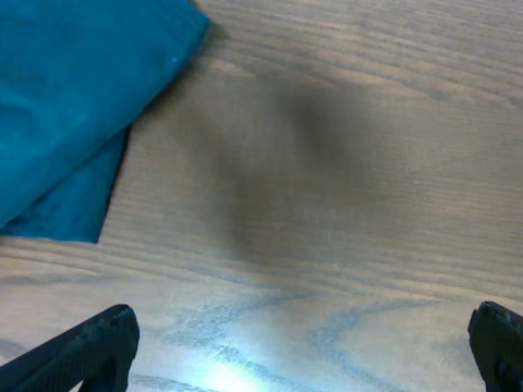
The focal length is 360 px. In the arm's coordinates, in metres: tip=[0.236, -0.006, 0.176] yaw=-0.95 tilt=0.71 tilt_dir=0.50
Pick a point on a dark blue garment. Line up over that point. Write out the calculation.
Dark blue garment: at (67, 63)
Spot straight below the gripper: (277, 298)
Offset right in the picture: about -0.145 m
Offset up in the picture: about 0.148 m
Picture right, in the arm's axes = (cos(yaw), sin(yaw)) = (cos(-0.95), sin(-0.95)) = (0.582, -0.813)
Picture up, in the arm's axes = (-sin(yaw), cos(yaw)) = (0.813, 0.582)
Move = offset right * picture right + offset up * picture up = -0.145 * (0.582, -0.813) + 0.148 * (0.813, 0.582) = (0.036, 0.204) m
Target = tip + move = (0.236, -0.006) + (0.036, 0.204) = (0.272, 0.198) m
Distance to move = sqrt(0.036^2 + 0.204^2) = 0.207 m
Already lined up (within 0.02 m)? 0.207 >= 0.02, so no
